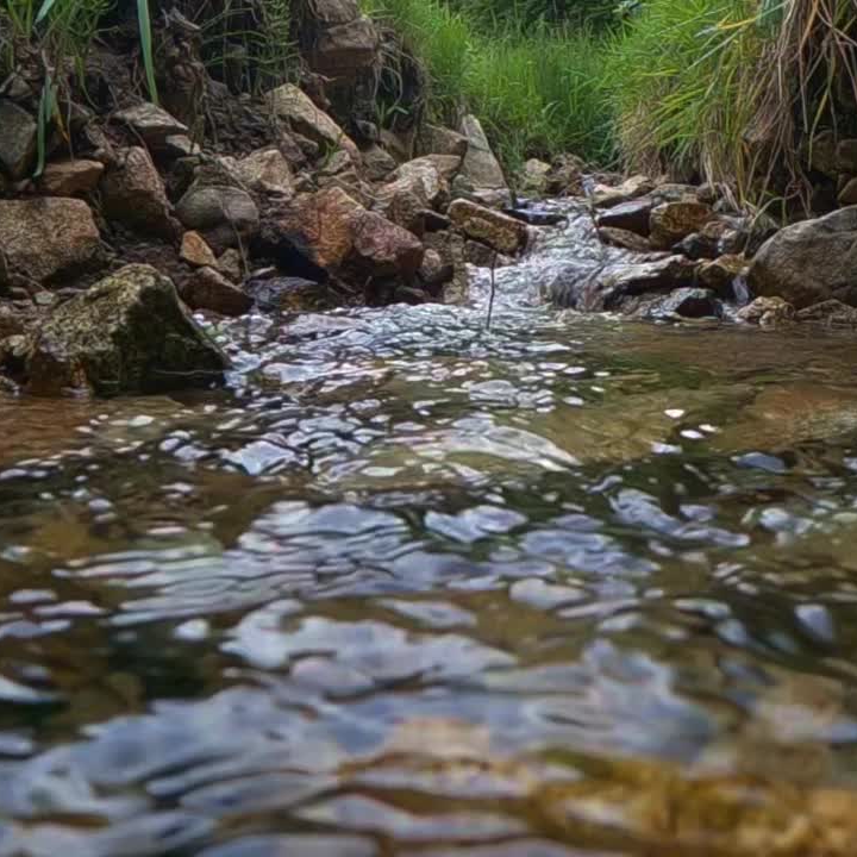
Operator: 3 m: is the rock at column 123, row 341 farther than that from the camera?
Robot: no
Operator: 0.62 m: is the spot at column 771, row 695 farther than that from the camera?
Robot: yes
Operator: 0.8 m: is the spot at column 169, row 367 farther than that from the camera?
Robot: yes
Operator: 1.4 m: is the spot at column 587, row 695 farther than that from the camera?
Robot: no
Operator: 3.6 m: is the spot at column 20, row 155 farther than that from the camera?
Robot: no
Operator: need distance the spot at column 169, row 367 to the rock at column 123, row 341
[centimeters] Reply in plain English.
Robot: The real-world distance between the spot at column 169, row 367 and the rock at column 123, row 341 is approximately 6.4 cm.
